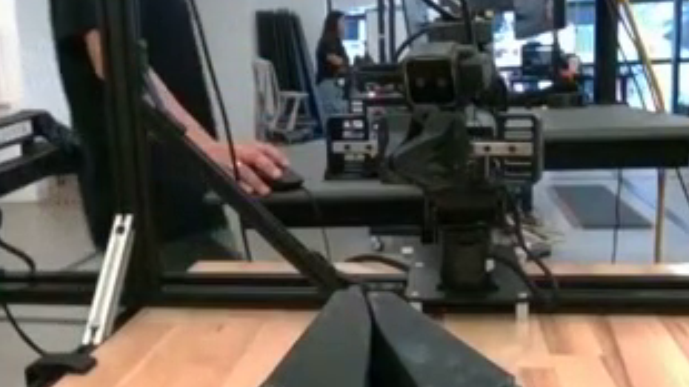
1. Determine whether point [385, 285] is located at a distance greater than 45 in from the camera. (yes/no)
no
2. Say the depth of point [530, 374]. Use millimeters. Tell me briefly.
From the lens, point [530, 374] is about 617 mm away.
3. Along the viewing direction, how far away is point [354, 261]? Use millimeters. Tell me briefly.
Relative to the camera, point [354, 261] sits at a depth of 965 mm.
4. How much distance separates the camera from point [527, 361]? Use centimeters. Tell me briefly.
From the viewpoint of this photo, point [527, 361] is 64.2 cm away.
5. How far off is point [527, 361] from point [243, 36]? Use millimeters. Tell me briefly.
The segment joining point [243, 36] and point [527, 361] has a length of 5066 mm.
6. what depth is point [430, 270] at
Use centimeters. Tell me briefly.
The depth of point [430, 270] is 81.5 cm.
